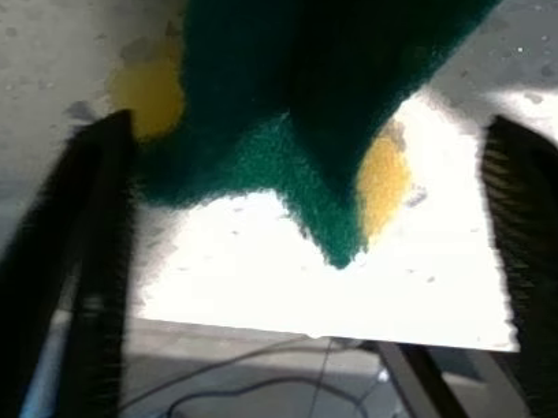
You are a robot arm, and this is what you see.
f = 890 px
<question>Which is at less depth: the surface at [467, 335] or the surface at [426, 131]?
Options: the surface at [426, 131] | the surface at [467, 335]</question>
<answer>the surface at [426, 131]</answer>
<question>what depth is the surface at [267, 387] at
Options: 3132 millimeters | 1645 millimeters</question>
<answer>1645 millimeters</answer>
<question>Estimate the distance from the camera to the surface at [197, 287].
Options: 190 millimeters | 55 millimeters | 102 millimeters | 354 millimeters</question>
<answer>190 millimeters</answer>
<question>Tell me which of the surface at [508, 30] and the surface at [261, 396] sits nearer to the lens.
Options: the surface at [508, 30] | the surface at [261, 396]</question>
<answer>the surface at [508, 30]</answer>
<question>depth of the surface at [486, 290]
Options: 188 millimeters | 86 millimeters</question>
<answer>188 millimeters</answer>
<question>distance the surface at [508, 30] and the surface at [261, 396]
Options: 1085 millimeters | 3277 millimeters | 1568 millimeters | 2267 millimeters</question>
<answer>1568 millimeters</answer>
